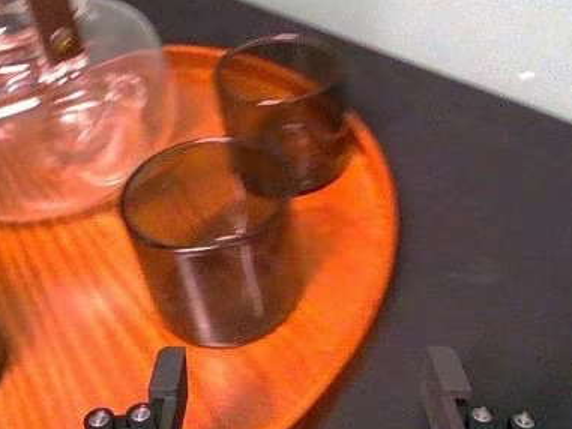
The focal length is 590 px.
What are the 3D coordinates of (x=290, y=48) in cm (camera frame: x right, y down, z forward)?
(0.2, -9.1, 31.8)

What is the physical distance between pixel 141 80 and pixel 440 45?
0.22 meters

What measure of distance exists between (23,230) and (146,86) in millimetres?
100

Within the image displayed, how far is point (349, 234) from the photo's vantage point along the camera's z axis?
29.1 cm

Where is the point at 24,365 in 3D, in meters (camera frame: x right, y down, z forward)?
(-0.108, 0.063, 0.247)

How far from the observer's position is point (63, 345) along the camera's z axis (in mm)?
254

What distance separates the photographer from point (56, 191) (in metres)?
0.28

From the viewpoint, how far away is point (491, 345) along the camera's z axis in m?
0.24

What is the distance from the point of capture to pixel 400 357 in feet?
0.79

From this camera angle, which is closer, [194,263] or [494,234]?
[194,263]

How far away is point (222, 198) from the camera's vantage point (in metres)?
0.27

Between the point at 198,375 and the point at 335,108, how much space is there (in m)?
0.14

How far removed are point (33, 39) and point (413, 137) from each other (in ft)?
0.70

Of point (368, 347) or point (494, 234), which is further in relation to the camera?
point (494, 234)

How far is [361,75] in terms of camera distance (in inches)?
16.32

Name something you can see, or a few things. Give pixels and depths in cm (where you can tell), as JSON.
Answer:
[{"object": "glass", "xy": [209, 243]}, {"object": "tray", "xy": [74, 254], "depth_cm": 29.4}]

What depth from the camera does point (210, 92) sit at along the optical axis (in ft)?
1.31
